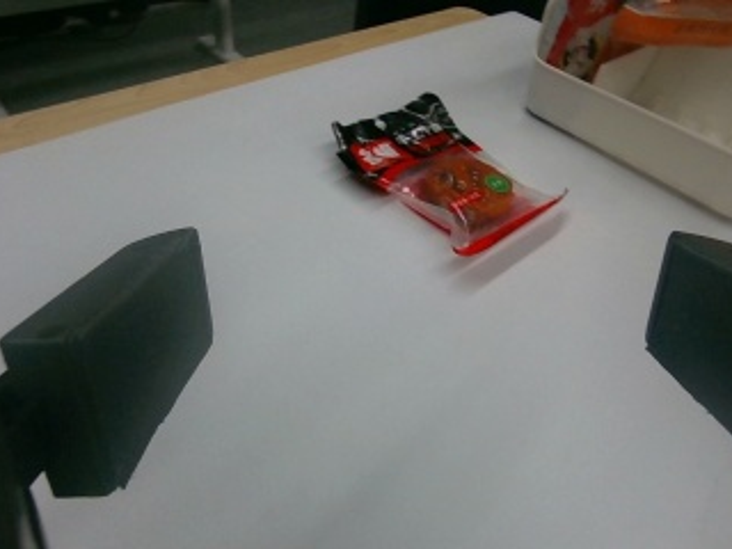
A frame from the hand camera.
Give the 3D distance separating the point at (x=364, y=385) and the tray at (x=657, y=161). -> approximately 304 millimetres
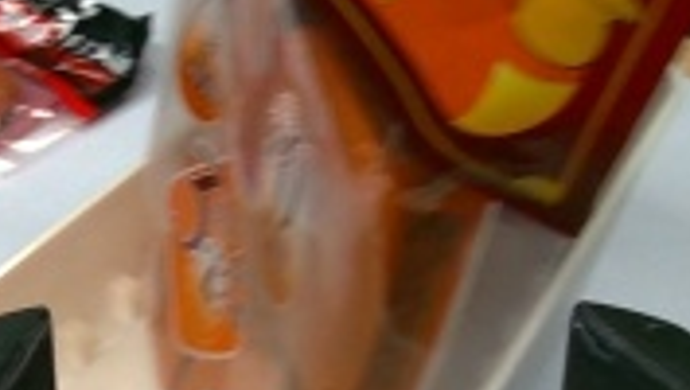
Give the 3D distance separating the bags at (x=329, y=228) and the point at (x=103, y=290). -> approximately 144 millimetres
